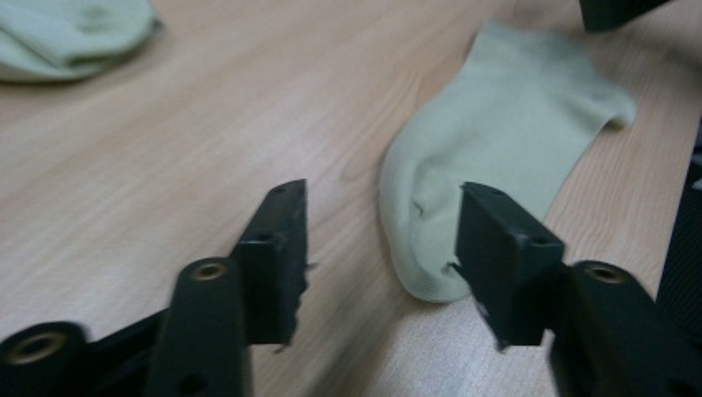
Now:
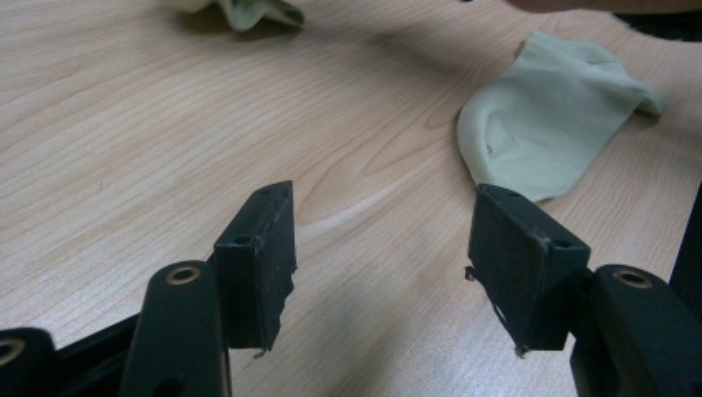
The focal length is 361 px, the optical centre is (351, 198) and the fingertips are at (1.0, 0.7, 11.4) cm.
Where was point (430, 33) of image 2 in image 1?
[357, 31]
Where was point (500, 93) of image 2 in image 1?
[436, 127]
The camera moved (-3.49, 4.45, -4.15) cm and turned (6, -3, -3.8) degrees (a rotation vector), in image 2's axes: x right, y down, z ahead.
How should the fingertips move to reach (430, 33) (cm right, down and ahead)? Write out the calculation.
Match in image 1: (357, 31)
Lens distortion: small
Without the rotation = (357, 31) rotated by (-6, 3, 3.8) degrees = (385, 76)
Parallax in x = 385 - 430 = -45 px
Pixels from centre = 385 - 351 = 34 px
Depth = (focal length * move right - pixels from centre * move ahead) / parallax = (361 * (-3.49) - 34 * (-4.15)) / (-45) = (-1259.89 - (-141.1)) / (-45) = -1118.79 / (-45) = 24.9 cm
Right of the camera = (x - centre x) * depth / focal length = (430 - 351) * 24.9 / 361 = 5.4 cm
Down from the camera = (y - centre y) * depth / focal length = (33 - 198) * 24.9 / 361 = -11.4 cm
From the fingertips = (right, down, depth) - fingertips = (5.4, -11.4, 24.9) - (1.0, 0.7, 11.4) = (4.4, -12.1, 13.5) cm
Between the fingers? no
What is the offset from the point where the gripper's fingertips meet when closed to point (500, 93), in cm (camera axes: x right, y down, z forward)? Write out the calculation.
Match in image 1: (436, 127)
Lens distortion: small
Without the rotation = (436, 127) rotated by (-6, 3, 3.8) degrees = (458, 171)
Parallax in y = 171 - 93 = 78 px
Pixels from centre = 171 - 198 = -27 px
Depth = (focal length * move down - pixels from centre * move ahead) / parallax = (361 * 4.45 - (-27) * (-4.15)) / 78 = (1606.45 - 112.05) / 78 = 1494.4 / 78 = 19.2 cm
Right of the camera = (x - centre x) * depth / focal length = (500 - 351) * 19.2 / 361 = 7.9 cm
Down from the camera = (y - centre y) * depth / focal length = (93 - 198) * 19.2 / 361 = -5.6 cm
From the fingertips = (right, down, depth) - fingertips = (7.9, -5.6, 19.2) - (1.0, 0.7, 11.4) = (6.9, -6.3, 7.8) cm
Between the fingers? no
